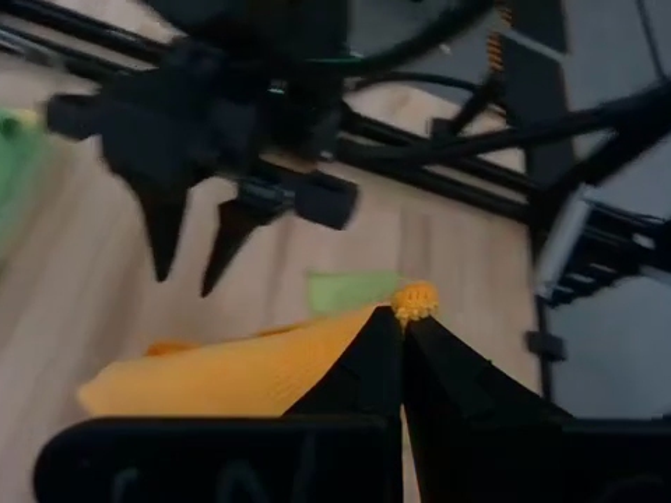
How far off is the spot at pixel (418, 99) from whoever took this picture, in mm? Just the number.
680
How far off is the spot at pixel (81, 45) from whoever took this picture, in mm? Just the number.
524
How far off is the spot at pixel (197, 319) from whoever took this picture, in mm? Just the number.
437
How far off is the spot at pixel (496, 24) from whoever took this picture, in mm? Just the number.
2459
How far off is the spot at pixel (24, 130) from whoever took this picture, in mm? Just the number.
405
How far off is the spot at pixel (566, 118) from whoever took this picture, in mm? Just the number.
480
